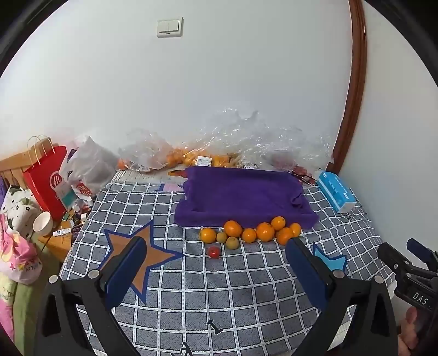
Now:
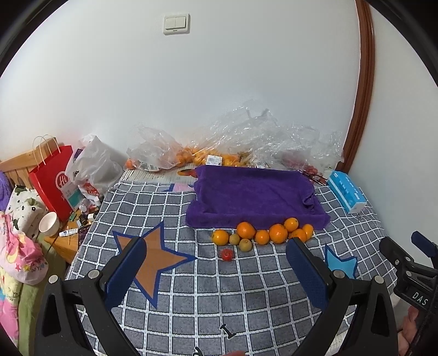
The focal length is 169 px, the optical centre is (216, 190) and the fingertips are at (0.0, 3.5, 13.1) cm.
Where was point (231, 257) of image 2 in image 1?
[218, 255]
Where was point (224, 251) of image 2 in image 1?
[211, 249]
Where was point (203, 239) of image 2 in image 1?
[191, 237]
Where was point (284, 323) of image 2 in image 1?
[271, 320]
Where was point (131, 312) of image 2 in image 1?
[121, 307]
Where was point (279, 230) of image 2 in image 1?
[266, 228]
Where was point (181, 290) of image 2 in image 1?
[169, 286]
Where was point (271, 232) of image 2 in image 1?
[258, 230]
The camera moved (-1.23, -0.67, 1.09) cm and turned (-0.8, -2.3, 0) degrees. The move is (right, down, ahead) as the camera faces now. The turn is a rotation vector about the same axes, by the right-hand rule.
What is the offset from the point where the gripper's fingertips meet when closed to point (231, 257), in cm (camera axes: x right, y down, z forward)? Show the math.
Same point in image 1: (218, 255)
Lens distortion: small
Corrected for the turn = (218, 255) rotated by (0.8, 2.3, 0) degrees = (225, 252)
Parallax in x = 225 - 231 = -6 px, too small to triangulate
Estimated depth ~ 31.0 cm
Right of the camera ~ 2.9 cm
Down from the camera ~ 13.2 cm
Offset = (right, down, depth) - fingertips = (2.9, 13.2, 31.0) - (0.0, 3.5, 13.1) = (2.9, 9.7, 17.9) cm
Would closing now pinch that exact spot? no
